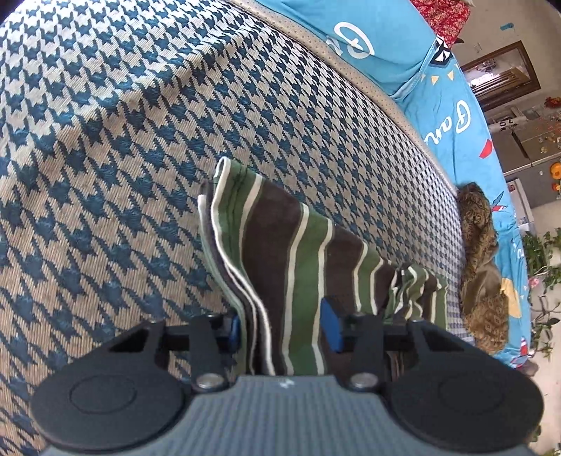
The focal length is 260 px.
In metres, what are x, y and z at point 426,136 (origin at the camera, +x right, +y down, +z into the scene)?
(0.304, -0.230, 0.478)

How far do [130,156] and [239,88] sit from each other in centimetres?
12.2

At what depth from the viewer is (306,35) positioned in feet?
0.920

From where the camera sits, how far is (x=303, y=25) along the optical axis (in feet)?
0.903

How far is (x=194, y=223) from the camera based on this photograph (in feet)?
0.519

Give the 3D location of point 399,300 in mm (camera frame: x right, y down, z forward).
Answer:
(122, 63, 260)

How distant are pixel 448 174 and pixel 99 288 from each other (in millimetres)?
736

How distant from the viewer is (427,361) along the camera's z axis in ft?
0.211

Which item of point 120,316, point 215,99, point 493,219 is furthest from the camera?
point 493,219

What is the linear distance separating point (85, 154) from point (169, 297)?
10.3 centimetres

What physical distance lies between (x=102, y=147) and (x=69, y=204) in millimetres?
43

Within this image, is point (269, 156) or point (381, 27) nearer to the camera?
point (269, 156)

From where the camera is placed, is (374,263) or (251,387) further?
(374,263)

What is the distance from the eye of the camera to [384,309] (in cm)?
25.6

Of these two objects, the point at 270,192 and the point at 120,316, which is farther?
the point at 270,192

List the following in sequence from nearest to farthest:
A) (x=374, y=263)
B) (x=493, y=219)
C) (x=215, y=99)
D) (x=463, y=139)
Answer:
(x=215, y=99), (x=374, y=263), (x=463, y=139), (x=493, y=219)

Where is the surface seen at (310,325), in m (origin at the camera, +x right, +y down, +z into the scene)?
(0.018, 0.063, 0.190)

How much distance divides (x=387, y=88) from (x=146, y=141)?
0.417 m

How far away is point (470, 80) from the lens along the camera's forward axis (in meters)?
2.931

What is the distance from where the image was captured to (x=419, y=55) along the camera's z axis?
12.71 inches

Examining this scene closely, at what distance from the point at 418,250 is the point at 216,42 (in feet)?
1.248

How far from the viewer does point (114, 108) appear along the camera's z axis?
0.126 m

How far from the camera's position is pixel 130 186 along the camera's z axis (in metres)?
0.135
